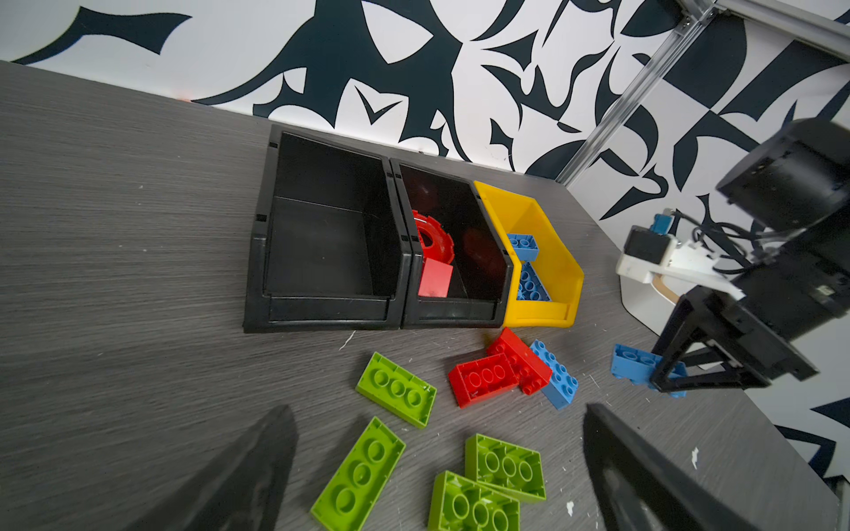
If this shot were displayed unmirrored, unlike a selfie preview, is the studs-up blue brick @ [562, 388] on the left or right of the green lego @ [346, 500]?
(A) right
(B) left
(A)
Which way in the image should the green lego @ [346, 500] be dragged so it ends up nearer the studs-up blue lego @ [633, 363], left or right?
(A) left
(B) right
(B)
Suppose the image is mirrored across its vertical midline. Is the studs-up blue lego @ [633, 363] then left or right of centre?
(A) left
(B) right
(A)
